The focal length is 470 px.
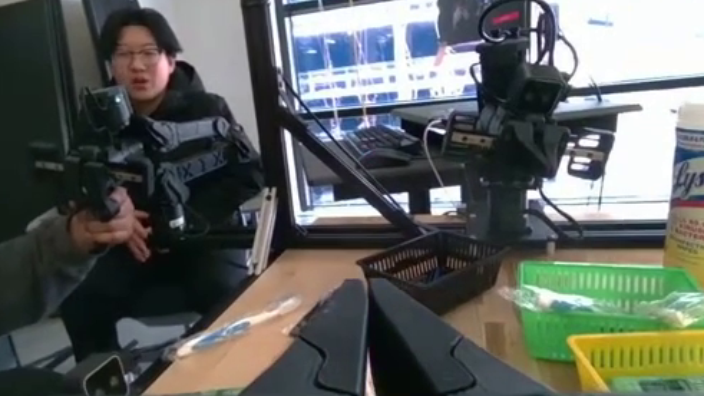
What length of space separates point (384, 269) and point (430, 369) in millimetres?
530

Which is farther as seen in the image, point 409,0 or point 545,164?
point 409,0

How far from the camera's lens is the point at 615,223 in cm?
71.0

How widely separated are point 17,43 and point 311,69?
5.871 ft

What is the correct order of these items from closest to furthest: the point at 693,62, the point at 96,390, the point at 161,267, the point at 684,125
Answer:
the point at 96,390 → the point at 684,125 → the point at 161,267 → the point at 693,62

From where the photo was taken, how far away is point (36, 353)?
2.017 meters

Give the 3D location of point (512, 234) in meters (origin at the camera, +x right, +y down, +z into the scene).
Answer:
(0.233, 0.054, 0.691)

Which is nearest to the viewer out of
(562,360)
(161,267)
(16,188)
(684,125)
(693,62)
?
(562,360)

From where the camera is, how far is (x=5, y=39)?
2.241m

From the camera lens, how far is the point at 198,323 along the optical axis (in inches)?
21.80

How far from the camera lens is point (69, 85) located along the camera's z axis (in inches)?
90.98

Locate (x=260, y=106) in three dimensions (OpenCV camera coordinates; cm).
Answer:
(-14.5, -14.2, 73.2)

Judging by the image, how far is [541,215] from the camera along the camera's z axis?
0.709 metres

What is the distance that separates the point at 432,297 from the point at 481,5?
0.927 metres

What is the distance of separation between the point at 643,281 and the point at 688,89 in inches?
125.23

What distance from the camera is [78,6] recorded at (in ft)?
7.841

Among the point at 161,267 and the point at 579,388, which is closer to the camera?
the point at 579,388

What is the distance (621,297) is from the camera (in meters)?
0.481

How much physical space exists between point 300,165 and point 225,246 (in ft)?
0.679

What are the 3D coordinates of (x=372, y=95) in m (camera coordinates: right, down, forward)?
(0.135, -0.715, 3.311)

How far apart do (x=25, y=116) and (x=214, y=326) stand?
2.297 meters

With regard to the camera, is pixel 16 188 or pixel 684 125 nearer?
pixel 684 125

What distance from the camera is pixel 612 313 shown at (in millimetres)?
391
